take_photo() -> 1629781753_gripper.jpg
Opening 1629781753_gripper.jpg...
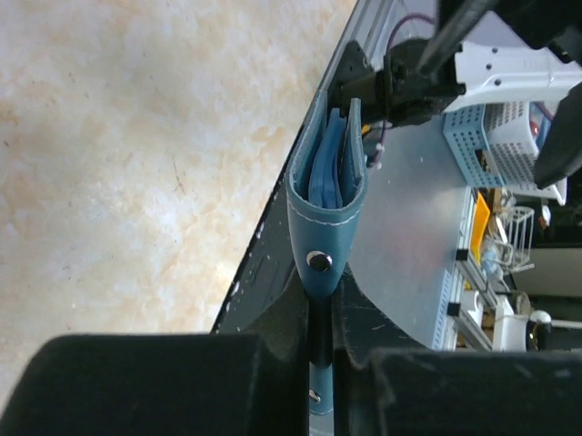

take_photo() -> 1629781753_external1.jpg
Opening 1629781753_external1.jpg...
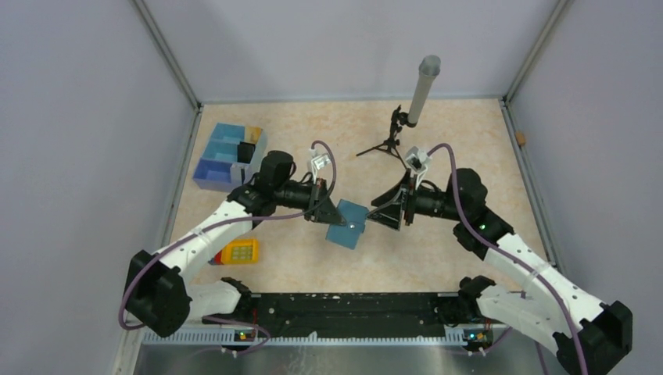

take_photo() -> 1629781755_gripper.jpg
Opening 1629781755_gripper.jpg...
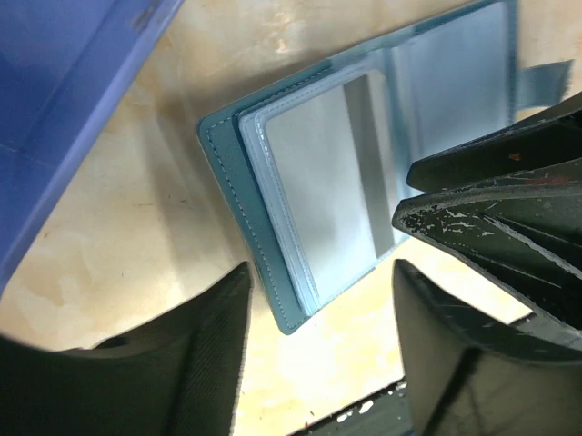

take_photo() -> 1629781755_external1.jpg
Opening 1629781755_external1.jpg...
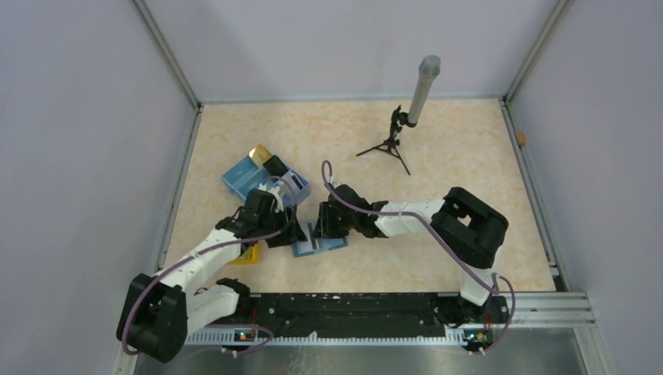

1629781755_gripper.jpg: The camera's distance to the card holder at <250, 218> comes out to 147 millimetres.
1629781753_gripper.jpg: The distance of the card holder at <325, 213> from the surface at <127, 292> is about 248 millimetres.
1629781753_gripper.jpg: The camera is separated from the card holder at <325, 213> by 93 millimetres.
